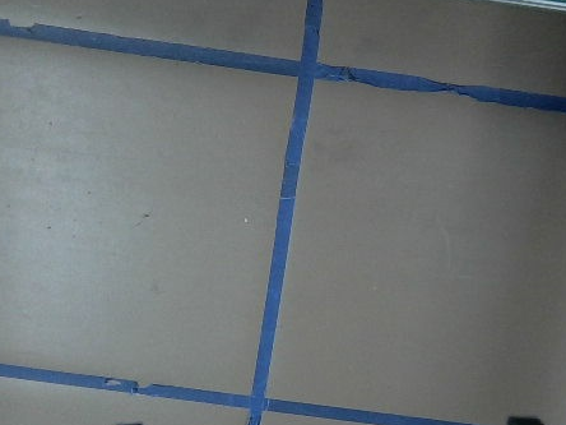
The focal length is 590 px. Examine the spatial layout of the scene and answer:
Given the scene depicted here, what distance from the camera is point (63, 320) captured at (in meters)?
0.42

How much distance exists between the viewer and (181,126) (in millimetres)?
388

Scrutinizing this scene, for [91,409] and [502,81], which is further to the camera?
[91,409]

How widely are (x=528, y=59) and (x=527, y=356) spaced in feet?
0.68

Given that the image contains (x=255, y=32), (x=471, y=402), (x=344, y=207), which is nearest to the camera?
(x=255, y=32)

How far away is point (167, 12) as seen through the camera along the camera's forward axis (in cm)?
37.1

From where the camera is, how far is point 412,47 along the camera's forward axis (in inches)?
14.78

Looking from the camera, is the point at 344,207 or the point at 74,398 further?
the point at 74,398

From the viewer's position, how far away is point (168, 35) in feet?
1.23

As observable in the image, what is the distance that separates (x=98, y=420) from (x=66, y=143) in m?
0.21

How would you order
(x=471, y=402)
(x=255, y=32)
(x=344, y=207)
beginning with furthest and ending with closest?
(x=471, y=402), (x=344, y=207), (x=255, y=32)

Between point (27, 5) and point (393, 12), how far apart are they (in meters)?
0.23

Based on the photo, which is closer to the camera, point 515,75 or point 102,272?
point 515,75

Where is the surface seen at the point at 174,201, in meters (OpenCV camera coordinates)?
(-0.074, -0.008, 0.399)

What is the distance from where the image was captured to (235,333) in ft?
1.38

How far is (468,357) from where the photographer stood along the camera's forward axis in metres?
0.42

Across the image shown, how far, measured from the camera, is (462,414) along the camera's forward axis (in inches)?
17.09

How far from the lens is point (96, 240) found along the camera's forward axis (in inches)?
15.97

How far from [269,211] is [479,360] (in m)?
0.19

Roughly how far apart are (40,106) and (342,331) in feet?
0.84

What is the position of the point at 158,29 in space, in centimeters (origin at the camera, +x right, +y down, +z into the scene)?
(-7.9, -11.6, 37.4)

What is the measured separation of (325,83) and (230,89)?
0.06 meters

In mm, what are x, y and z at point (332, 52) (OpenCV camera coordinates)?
(31, -102, 376)
